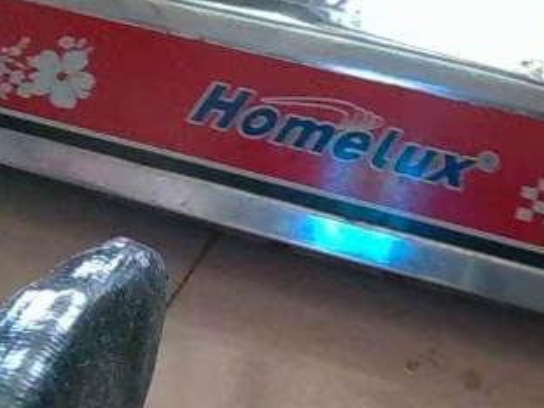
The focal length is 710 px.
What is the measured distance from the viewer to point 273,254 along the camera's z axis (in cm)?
31.7

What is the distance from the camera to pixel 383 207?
0.270 m

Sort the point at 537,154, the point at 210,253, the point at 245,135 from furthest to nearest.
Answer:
the point at 210,253
the point at 245,135
the point at 537,154

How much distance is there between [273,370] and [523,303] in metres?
0.097

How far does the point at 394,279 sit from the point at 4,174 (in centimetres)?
19.6

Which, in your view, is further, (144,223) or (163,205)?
(144,223)

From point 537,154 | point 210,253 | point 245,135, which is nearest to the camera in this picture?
point 537,154

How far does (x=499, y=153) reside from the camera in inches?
10.20

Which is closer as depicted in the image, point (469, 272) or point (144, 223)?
point (469, 272)

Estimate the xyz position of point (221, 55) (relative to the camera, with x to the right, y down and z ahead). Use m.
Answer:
(-0.020, -0.059, 0.286)

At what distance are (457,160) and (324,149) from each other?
0.051 metres

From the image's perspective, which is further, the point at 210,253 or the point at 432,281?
the point at 210,253

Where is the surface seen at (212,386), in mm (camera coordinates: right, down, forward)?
(-21, 66, 256)

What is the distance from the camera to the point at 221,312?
286 millimetres

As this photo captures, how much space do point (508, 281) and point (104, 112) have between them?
0.574 feet

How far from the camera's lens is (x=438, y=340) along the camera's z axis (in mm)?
278

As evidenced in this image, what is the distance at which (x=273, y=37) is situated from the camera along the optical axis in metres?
0.282

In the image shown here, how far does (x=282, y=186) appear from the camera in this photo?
0.917ft

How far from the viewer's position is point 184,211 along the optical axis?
11.40 inches

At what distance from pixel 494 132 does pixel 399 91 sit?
0.039m

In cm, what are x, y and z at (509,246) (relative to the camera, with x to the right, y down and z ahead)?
(8.9, 1.6, 25.8)

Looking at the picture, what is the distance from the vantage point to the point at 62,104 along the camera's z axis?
30.3cm

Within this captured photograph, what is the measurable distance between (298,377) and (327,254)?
0.049 meters
